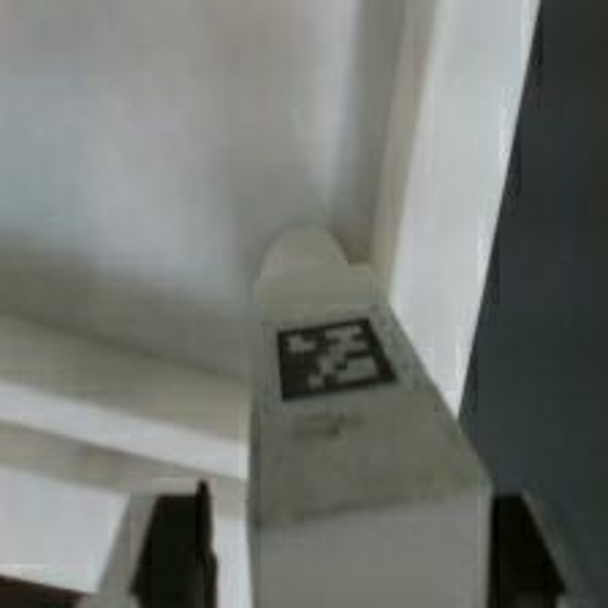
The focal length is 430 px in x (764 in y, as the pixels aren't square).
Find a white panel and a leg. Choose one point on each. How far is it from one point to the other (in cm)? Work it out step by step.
White panel: pixel (150, 191), depth ≈ 13.2 cm
Leg: pixel (340, 408), depth ≈ 7.2 cm
Offset across the image ≈ 6.1 cm
Depth offset = 13.2 - 7.2 = 6.0 cm
Distance = sqrt(offset across the image^2 + depth offset^2) = sqrt(6.1^2 + 6.0^2) = 8.6 cm
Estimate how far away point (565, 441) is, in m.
0.171
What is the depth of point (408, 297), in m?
0.121
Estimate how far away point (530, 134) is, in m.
0.146
